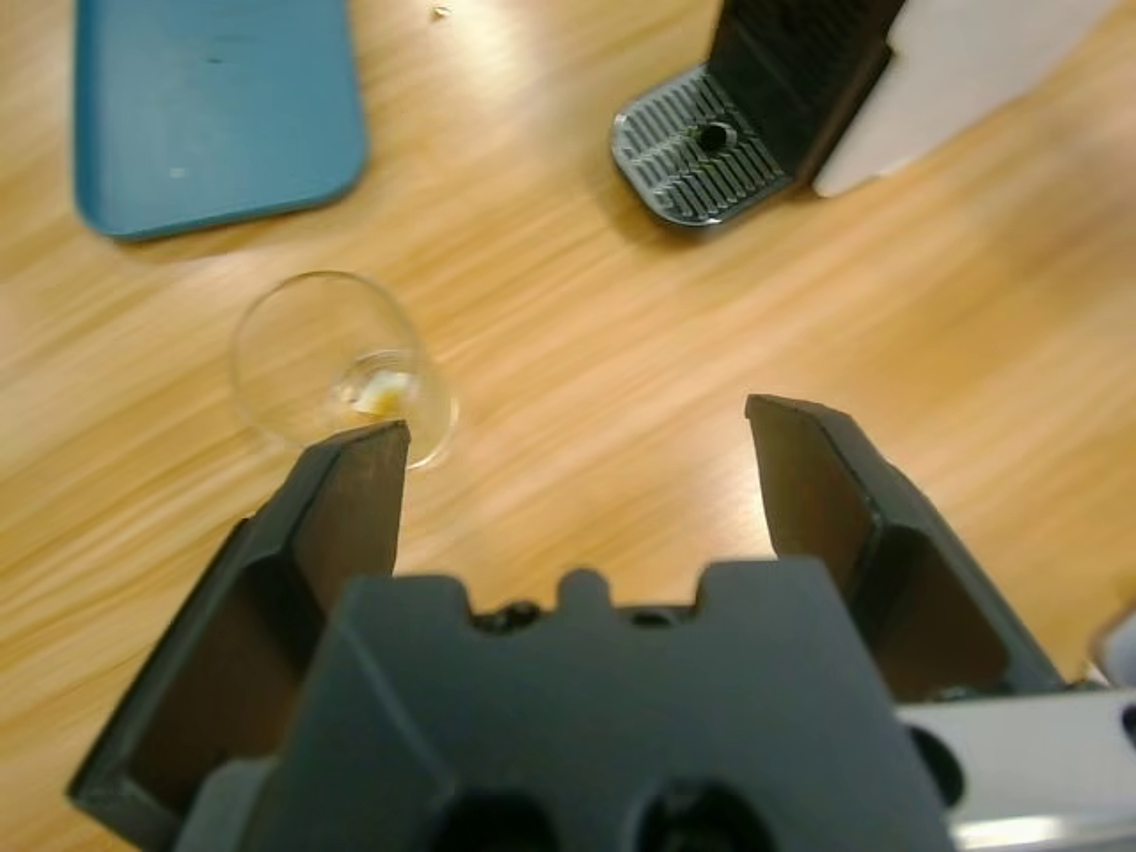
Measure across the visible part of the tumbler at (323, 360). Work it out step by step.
True size ≈ 10.4 cm
Edges: (231, 345), (443, 381)
Apparent size = sqrt((443 - 231)^2 + (381 - 345)^2) = 215 px
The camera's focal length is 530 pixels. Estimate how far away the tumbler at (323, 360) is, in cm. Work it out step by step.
Distance from the camera = focal length * true size / apparent size = 530 * 10.4 / 215 = 25.6 cm
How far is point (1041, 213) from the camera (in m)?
0.304
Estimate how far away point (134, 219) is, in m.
0.294
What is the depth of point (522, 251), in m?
0.297
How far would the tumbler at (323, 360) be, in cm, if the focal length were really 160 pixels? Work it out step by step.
Distance from the camera = focal length * true size / apparent size = 160 * 10.4 / 215 = 7.7 cm
